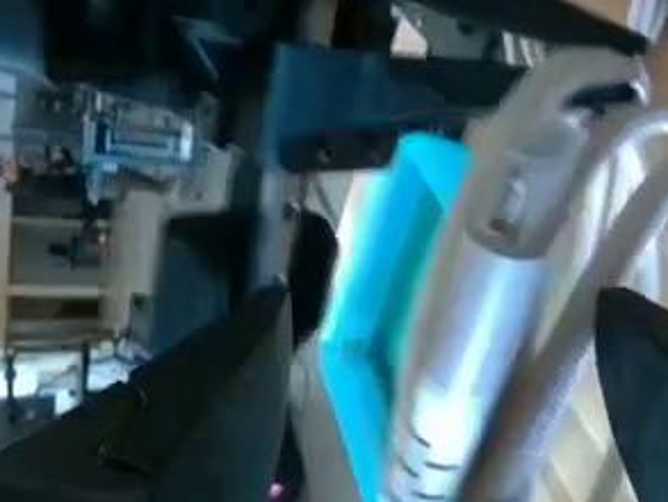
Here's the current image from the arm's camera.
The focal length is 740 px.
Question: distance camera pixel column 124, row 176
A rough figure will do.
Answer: Around 4.91 metres.

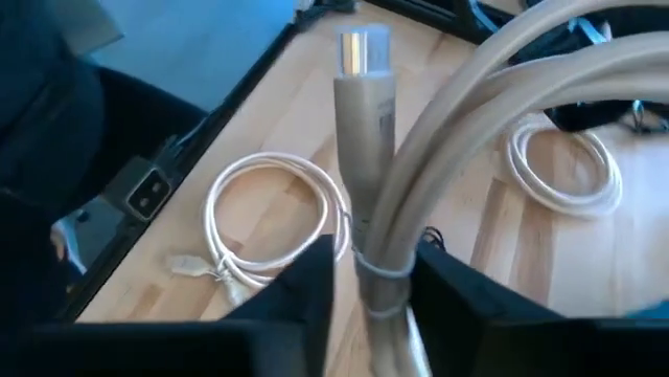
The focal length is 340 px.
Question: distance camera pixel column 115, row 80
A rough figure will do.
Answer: Around 0.41 metres.

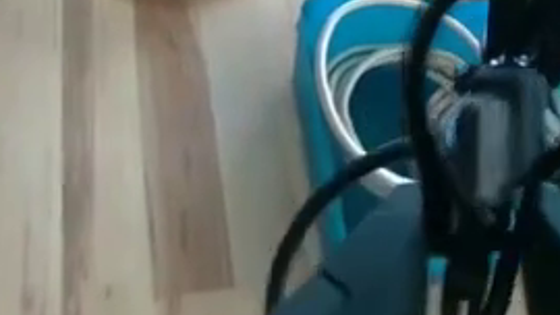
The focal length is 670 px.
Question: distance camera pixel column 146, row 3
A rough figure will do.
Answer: Around 0.49 metres.

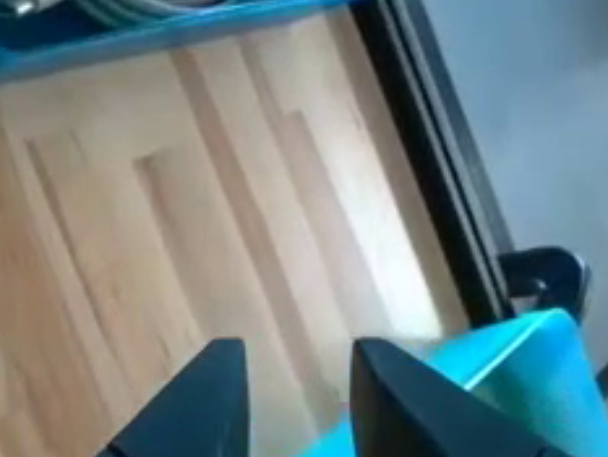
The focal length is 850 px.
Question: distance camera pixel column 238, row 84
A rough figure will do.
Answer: Around 0.43 metres.

